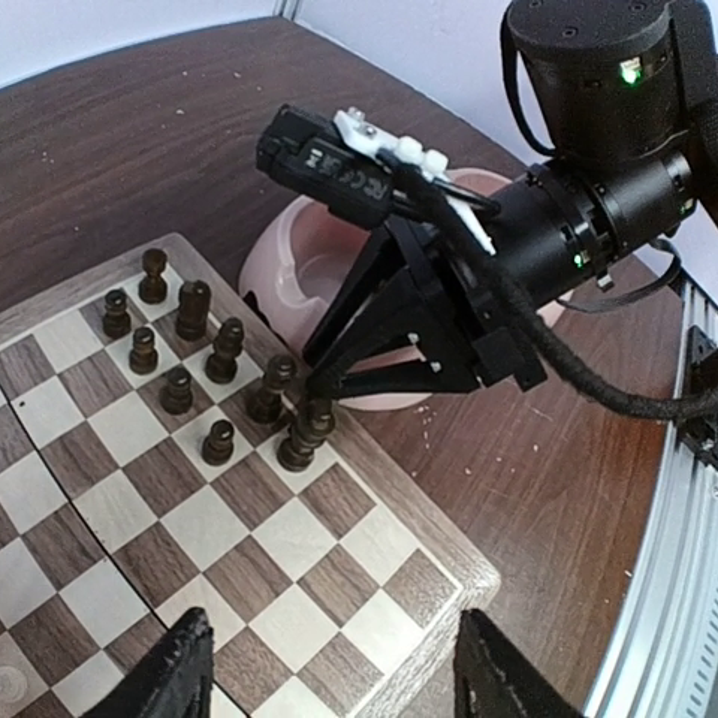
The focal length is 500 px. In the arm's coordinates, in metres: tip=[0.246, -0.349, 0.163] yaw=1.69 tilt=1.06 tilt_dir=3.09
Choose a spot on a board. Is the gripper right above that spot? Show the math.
Board: at (332, 579)
Spot straight below the gripper: (251, 655)
Error right in the image: about 0.037 m
Error up in the image: about 0.038 m
Image right, in the arm's axes = (cos(yaw), sin(yaw)) = (cos(1.69), sin(1.69)) = (-0.119, 0.993)
Image up, in the arm's axes = (-sin(yaw), cos(yaw)) = (-0.993, -0.119)
Move = error right * image right + error up * image up = 0.037 * (-0.119, 0.993) + 0.038 * (-0.993, -0.119) = (-0.042, 0.032) m
Target = tip + move = (0.246, -0.349) + (-0.042, 0.032) = (0.204, -0.317) m
Length of the move = sqrt((-0.042)^2 + 0.032^2) = 0.053 m
Lined up (within 0.02 m)? 0.053 >= 0.02, so no
